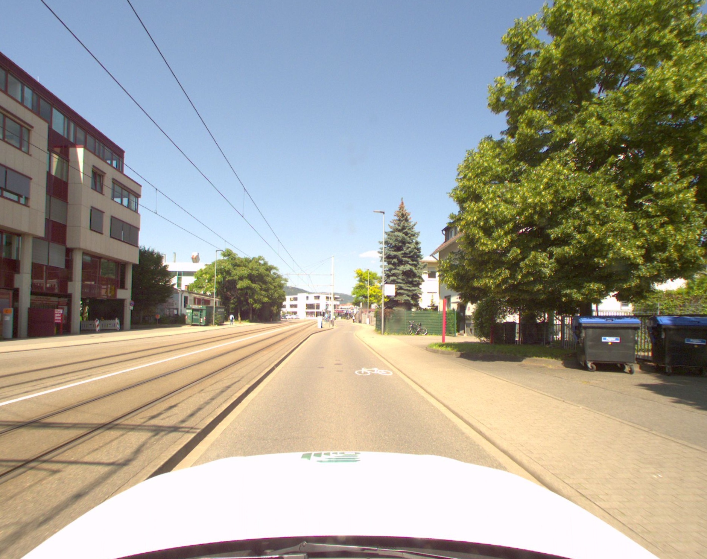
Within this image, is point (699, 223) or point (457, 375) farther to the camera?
point (699, 223)

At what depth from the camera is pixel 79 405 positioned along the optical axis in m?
5.04

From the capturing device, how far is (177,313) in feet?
150

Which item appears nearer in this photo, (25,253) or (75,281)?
(25,253)

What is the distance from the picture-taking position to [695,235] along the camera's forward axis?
1065 centimetres

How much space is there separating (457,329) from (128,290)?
32256mm

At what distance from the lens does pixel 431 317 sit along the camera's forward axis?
91.2ft

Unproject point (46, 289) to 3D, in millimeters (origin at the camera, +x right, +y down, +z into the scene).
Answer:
(-23614, 743, 26292)

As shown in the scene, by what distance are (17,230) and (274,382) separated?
84.5ft

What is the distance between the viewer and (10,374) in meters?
7.47

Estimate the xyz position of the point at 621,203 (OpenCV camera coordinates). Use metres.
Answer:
(6.67, -1.81, 9.94)

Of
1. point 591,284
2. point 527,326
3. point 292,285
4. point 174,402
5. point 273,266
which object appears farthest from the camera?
point 273,266

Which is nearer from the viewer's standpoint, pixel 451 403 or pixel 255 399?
pixel 451 403

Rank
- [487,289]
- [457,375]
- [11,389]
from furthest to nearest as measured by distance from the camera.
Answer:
1. [487,289]
2. [457,375]
3. [11,389]

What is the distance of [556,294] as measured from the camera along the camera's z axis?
459 inches

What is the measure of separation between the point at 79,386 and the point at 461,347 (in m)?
12.0

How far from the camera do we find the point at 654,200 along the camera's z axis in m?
9.50

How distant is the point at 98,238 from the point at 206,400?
33.0 m

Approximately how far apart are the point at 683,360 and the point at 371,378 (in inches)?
298

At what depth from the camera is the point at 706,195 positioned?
10.2 metres

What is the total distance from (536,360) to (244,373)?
868 cm

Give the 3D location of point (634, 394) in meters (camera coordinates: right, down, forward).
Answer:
(4.82, 1.98, 6.53)

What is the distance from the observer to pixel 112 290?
34.6 m
